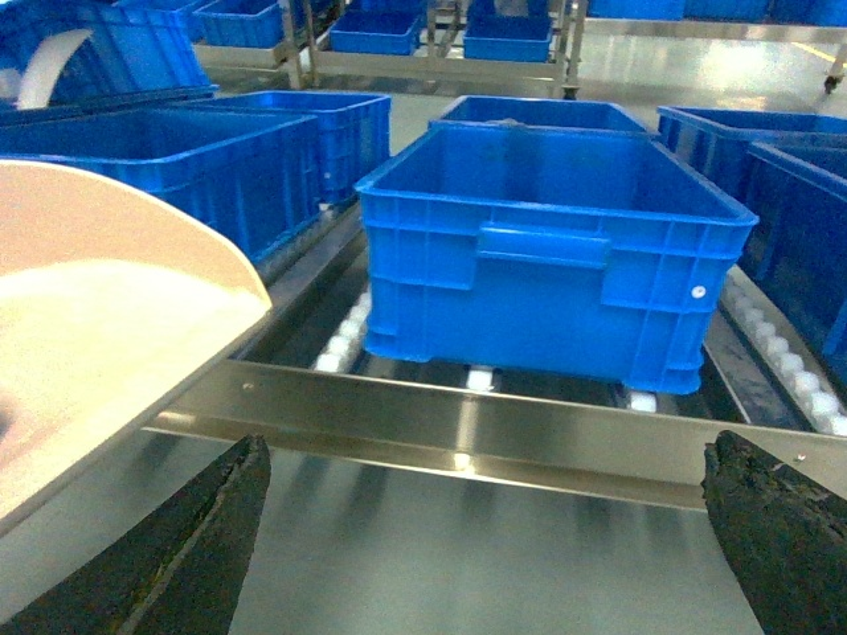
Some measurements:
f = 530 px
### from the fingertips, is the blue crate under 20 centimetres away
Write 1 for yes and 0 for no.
0

